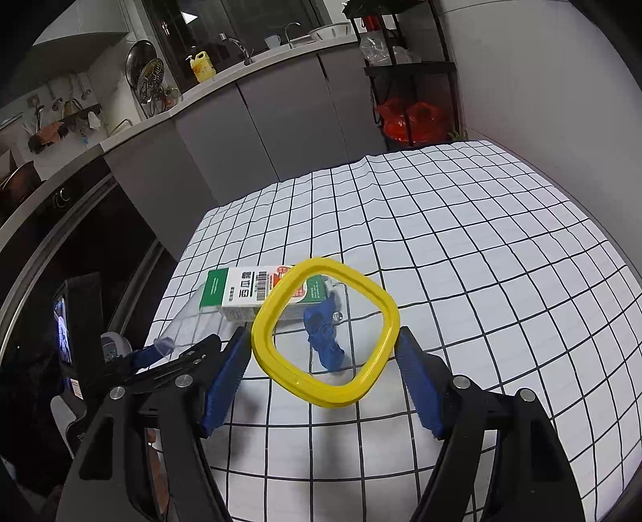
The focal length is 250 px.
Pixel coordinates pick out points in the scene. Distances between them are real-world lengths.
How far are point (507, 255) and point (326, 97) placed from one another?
3.157ft

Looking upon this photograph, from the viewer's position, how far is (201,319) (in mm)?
284

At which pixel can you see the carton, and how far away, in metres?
(241, 295), 0.223 metres

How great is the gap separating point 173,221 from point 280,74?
28.73 inches

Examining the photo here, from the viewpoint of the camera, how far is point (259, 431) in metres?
0.17

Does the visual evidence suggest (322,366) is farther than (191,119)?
No

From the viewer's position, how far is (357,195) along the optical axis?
37.2cm

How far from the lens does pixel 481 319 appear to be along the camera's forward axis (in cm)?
18.2

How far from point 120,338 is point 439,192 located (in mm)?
545

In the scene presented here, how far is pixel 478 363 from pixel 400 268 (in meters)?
0.13

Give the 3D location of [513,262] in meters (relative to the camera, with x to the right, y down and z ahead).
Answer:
(0.203, -0.013, 0.205)

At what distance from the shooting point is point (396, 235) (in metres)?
0.28

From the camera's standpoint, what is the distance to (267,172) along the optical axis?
42.52 inches

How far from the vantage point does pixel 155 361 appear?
0.20 meters

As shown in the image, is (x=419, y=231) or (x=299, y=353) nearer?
(x=299, y=353)

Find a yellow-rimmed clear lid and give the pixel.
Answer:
(325, 333)

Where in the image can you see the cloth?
(482, 261)

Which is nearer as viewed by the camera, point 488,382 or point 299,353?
point 488,382

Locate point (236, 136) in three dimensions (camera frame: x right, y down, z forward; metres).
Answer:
(-0.386, -0.614, 0.936)

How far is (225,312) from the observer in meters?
0.22
